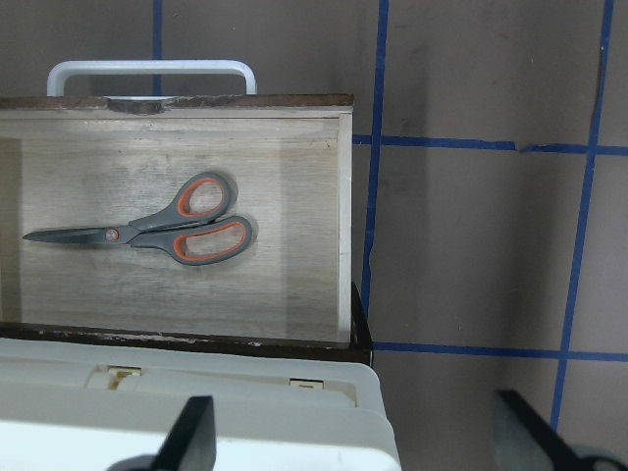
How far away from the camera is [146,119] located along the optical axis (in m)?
0.354

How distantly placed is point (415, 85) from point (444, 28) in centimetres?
6.6

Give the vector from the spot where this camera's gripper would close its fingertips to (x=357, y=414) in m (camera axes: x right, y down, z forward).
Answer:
(0.010, 0.043, 0.096)

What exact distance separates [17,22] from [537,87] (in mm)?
571

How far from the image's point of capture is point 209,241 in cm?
39.8

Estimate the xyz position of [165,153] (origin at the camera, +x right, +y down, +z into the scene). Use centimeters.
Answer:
(-13.4, -6.8, 39.3)

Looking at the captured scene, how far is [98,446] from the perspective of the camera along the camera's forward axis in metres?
0.235

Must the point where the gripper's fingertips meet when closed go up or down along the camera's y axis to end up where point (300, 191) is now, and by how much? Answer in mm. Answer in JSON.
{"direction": "up", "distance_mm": 95}

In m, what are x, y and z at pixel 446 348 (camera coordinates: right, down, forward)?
(0.150, 0.137, 0.534)

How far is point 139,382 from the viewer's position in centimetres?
28.3

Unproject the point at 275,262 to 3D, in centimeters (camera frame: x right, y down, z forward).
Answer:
(-3.9, 2.6, 39.7)

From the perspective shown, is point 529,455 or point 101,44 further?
point 101,44

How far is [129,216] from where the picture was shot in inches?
15.70

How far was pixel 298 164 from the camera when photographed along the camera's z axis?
0.387 meters

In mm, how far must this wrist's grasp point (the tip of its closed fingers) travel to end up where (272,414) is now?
109

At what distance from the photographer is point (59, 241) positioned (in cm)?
40.1

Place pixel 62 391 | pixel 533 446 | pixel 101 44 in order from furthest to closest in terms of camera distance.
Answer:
pixel 101 44 → pixel 62 391 → pixel 533 446

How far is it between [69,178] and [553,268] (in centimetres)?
51.0

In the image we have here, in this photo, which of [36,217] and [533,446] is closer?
[533,446]

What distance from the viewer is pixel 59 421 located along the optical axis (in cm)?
23.9

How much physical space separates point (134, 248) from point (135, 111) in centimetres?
12.5

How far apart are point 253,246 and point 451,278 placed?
0.248 metres

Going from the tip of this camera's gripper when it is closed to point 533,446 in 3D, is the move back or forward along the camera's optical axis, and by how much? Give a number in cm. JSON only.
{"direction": "back", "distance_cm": 4.3}

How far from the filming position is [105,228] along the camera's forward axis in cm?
39.9

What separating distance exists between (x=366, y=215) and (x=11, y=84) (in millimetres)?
422

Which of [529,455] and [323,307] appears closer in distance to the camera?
[529,455]

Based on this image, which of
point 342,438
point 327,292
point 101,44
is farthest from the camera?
point 101,44
